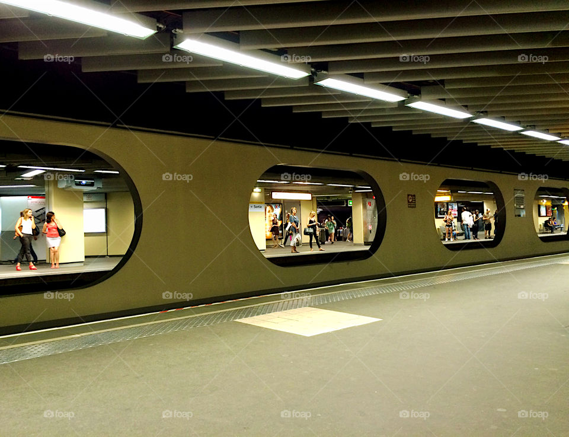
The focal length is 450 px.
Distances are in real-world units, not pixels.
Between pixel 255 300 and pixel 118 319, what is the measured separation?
2289mm

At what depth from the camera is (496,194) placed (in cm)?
1454

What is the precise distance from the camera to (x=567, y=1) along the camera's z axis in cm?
427

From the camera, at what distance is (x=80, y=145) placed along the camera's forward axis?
6.27 meters

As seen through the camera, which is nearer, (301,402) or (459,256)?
(301,402)

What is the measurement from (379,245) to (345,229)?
19.8 m

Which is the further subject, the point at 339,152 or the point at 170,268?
the point at 339,152

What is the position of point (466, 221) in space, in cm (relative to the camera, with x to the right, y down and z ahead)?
(804, 13, 2002)

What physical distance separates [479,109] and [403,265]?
163 inches

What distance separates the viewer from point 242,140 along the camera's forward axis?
8055mm

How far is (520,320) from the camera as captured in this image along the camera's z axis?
5.91 m

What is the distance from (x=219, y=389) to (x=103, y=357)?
5.36 feet

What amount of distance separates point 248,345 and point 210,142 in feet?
12.8

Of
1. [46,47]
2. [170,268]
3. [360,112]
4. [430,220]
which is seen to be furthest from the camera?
[430,220]

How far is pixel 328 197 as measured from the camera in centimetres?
2780

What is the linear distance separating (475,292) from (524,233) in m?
8.43

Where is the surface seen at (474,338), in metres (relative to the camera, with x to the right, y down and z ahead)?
(2.12, 1.34, 5.05)

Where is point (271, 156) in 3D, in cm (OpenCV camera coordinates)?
(-25, -118, 855)

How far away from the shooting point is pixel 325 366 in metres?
4.19

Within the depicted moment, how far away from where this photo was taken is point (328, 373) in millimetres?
3973

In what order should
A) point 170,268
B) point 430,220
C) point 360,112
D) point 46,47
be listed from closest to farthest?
point 46,47 → point 170,268 → point 360,112 → point 430,220

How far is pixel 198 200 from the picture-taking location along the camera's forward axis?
7473 millimetres

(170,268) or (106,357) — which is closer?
(106,357)
